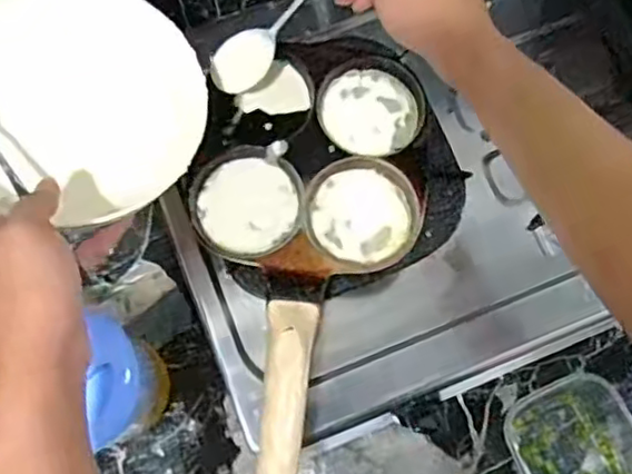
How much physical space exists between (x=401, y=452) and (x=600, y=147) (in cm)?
38.8

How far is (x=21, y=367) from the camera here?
1.177ft

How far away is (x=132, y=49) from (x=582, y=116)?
0.308 metres

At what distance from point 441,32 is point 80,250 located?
0.878 ft

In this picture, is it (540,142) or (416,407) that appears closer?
(540,142)

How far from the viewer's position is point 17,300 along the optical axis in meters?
0.365

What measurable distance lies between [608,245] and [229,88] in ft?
0.987

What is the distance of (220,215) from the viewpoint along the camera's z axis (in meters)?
0.561

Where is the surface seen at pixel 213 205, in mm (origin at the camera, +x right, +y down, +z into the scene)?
(-82, -26, 562)

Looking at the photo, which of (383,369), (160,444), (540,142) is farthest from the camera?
(160,444)

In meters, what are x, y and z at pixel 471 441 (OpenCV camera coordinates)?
(0.148, 0.194, 0.667)

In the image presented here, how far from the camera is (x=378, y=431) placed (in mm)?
668

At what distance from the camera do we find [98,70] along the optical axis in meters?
0.499

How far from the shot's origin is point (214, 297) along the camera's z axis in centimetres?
57.6

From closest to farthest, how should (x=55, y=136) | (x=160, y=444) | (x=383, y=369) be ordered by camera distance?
(x=55, y=136), (x=383, y=369), (x=160, y=444)

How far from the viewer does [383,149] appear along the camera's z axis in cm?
57.2

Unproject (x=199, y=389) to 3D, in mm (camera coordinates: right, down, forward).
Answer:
(-112, 147, 678)

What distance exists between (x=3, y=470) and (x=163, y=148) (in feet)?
0.759

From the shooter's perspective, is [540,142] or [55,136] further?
[55,136]

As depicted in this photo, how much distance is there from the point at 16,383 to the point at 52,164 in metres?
0.179

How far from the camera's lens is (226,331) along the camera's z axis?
57.2 cm

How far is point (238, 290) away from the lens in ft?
1.868
